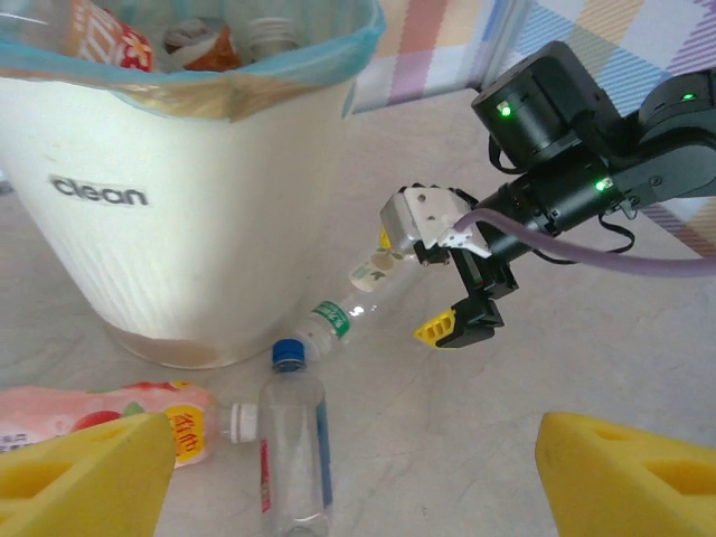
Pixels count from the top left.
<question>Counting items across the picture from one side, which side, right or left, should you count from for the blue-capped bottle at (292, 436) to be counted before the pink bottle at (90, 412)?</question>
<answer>right</answer>
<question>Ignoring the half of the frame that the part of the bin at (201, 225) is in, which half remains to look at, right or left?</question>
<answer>right</answer>
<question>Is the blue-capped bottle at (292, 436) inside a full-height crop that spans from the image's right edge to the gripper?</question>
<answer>no</answer>
